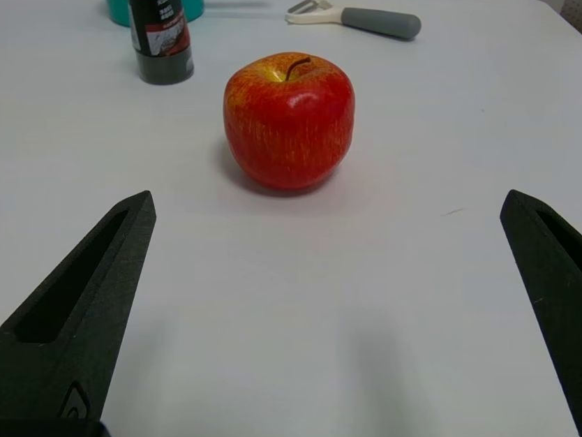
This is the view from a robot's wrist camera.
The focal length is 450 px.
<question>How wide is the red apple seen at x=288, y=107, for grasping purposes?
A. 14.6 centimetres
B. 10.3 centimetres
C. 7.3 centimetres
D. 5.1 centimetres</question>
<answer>C.</answer>
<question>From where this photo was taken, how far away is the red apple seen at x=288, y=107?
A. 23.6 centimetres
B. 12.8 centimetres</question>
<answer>A.</answer>
